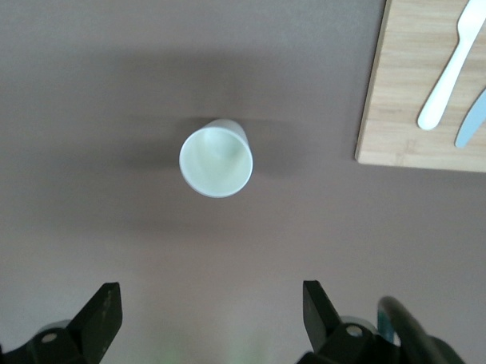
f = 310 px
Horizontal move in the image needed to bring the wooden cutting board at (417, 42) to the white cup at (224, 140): left.
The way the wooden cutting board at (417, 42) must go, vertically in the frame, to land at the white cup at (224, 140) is down.
